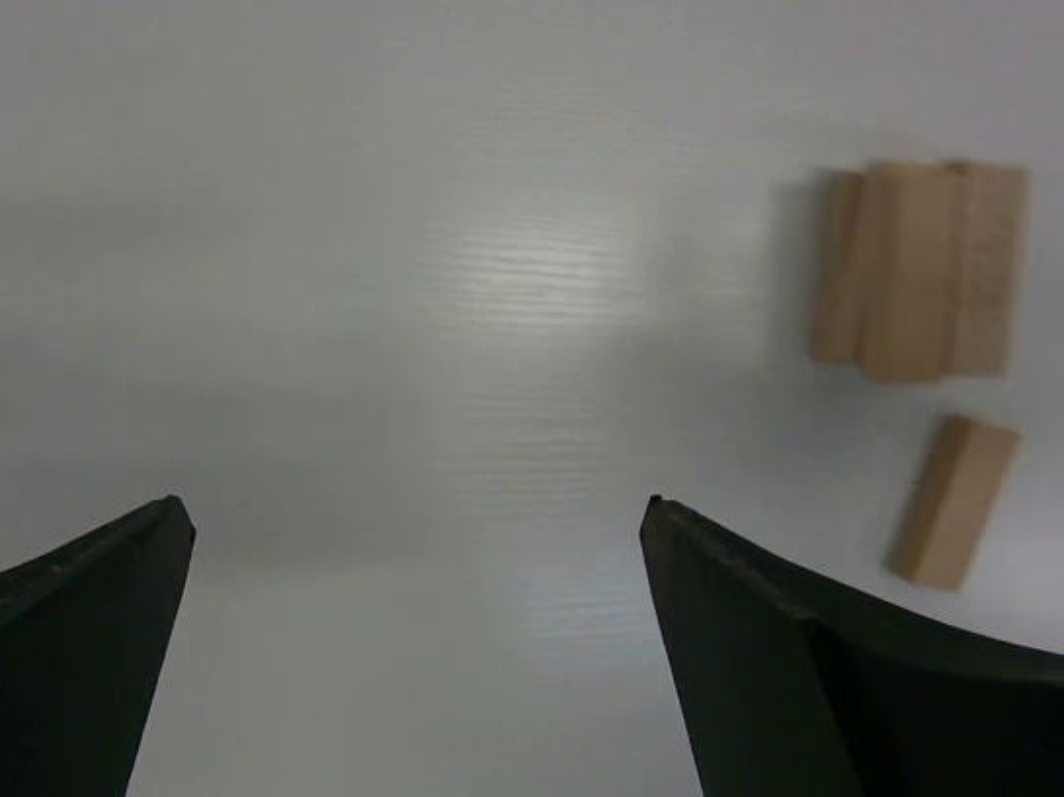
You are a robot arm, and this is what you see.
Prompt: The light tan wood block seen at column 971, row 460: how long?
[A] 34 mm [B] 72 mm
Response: [B] 72 mm

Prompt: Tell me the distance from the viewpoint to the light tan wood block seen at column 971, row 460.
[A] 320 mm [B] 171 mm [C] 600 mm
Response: [A] 320 mm

